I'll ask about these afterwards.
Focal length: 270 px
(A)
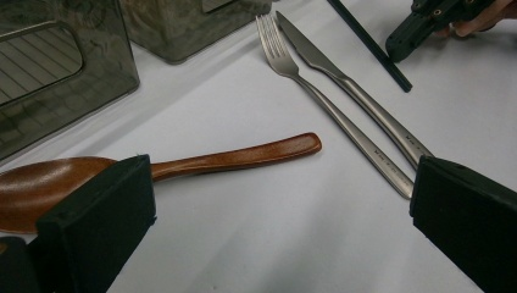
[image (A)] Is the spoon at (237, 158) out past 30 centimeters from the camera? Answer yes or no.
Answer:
no
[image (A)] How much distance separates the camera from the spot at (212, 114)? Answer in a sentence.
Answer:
Its depth is about 19.4 centimeters.
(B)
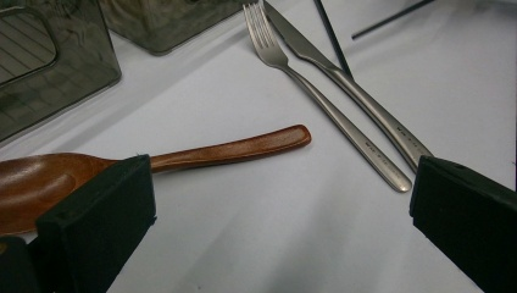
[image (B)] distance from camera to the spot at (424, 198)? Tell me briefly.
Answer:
Somewhere near 7.7 centimeters.
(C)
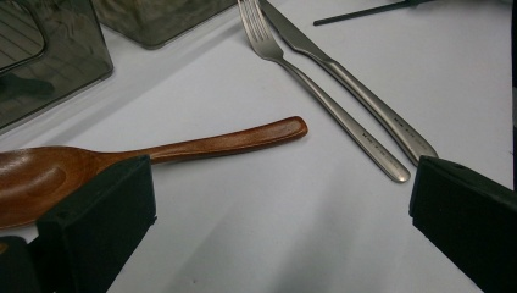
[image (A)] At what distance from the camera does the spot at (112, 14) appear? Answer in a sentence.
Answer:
The camera is 15.8 centimeters from the spot at (112, 14).
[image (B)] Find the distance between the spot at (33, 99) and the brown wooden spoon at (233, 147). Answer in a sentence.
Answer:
It comes to 11.8 centimeters.
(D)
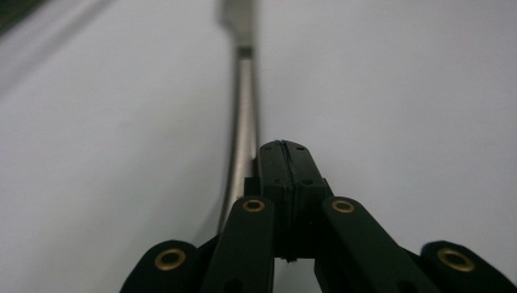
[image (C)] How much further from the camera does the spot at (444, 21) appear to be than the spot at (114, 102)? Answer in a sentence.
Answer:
Depth difference is 13.0 centimeters.
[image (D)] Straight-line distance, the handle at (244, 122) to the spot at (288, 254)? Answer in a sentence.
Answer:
The distance is about 6.6 centimeters.
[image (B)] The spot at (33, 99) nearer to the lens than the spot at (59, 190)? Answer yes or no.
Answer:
no
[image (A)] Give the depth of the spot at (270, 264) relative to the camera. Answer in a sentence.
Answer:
I'd estimate 13.4 centimeters.
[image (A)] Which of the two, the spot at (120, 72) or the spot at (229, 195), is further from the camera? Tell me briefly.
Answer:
Probably the spot at (120, 72).
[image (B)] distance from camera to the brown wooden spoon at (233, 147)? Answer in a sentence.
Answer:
I'd estimate 16.0 centimeters.
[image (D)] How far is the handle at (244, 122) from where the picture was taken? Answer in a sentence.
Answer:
Its depth is about 12.5 centimeters.
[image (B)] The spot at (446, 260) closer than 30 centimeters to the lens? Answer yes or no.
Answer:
yes
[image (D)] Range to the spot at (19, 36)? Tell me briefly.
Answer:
Estimated at 14.4 centimeters.
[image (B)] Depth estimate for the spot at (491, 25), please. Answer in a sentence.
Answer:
It's roughly 31.6 centimeters from the lens.
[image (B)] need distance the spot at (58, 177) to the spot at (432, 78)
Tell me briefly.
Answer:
28.9 centimeters or so.
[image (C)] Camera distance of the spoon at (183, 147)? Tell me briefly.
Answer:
Maybe 14.8 centimeters.
